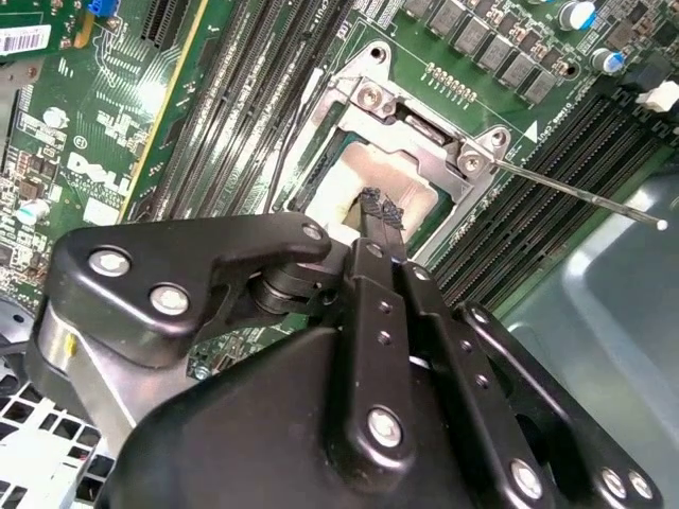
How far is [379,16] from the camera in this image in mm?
140

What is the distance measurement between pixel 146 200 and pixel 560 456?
15.6cm

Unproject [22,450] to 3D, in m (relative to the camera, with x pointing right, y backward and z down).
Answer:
(-0.166, -0.219, 0.104)

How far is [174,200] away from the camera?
17.3 centimetres

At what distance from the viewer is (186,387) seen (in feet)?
0.229

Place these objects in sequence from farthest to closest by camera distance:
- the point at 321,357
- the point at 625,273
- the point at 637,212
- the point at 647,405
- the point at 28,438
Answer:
the point at 28,438 → the point at 625,273 → the point at 647,405 → the point at 637,212 → the point at 321,357

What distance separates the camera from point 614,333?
0.507 feet

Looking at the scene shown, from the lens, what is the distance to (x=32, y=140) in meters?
0.165

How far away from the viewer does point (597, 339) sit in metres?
0.159

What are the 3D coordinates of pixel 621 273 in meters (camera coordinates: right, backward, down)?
(0.113, -0.166, 0.008)

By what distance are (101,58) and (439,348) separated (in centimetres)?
15.1

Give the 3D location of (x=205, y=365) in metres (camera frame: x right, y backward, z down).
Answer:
(-0.070, -0.223, 0.060)

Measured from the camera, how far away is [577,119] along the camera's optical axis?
0.153 meters

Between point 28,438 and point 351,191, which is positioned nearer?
point 351,191

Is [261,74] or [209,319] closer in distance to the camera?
[209,319]

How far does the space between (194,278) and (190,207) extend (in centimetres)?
10.7

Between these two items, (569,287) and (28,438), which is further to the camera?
(28,438)

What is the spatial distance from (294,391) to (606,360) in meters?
0.134

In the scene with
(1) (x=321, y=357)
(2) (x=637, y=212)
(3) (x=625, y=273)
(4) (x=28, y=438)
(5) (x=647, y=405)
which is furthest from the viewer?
(4) (x=28, y=438)

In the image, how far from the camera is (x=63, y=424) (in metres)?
0.238

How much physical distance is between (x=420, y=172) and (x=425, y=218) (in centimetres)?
2.2

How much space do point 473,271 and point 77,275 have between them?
162mm

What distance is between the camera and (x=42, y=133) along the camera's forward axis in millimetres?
163
